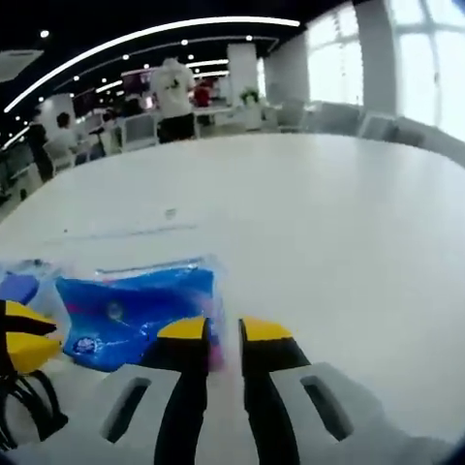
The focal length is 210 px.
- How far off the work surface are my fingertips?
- 1.9 centimetres
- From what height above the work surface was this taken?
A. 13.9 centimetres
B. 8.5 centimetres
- A
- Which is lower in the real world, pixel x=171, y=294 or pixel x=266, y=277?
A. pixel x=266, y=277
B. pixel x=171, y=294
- A
